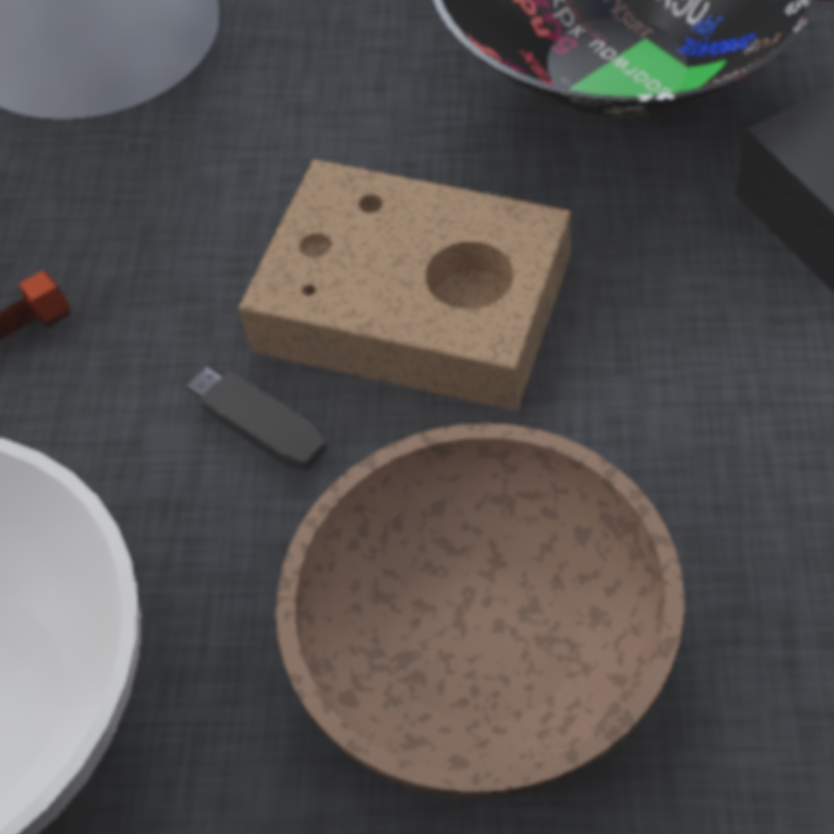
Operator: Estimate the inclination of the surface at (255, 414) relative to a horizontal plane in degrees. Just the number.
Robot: 0
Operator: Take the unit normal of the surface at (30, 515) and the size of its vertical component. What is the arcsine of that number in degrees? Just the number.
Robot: 34
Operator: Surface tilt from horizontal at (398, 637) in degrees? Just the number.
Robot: 3
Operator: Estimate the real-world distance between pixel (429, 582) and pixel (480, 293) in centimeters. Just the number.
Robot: 8.8
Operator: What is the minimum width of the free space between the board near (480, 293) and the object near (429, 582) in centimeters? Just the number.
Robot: 2.0
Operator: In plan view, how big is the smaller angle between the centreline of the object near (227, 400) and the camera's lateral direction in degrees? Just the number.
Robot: 39
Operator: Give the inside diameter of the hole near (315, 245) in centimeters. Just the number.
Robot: 0.9
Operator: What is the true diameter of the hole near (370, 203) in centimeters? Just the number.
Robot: 0.7
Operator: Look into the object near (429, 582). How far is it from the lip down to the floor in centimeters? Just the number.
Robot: 2.2
